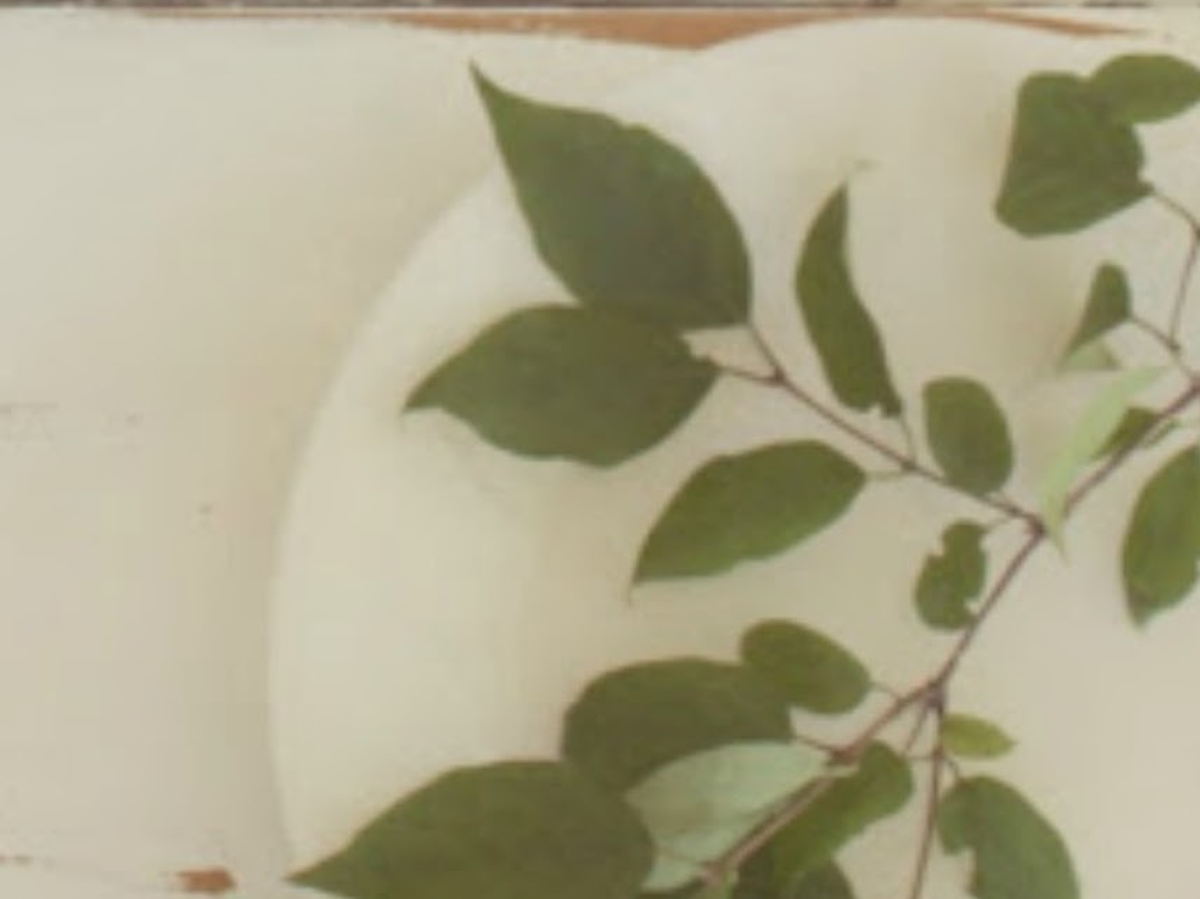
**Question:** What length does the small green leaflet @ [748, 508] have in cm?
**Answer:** Maybe 4.6 cm.

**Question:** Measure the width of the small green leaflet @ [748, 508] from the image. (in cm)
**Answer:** Approximately 2.0 cm.

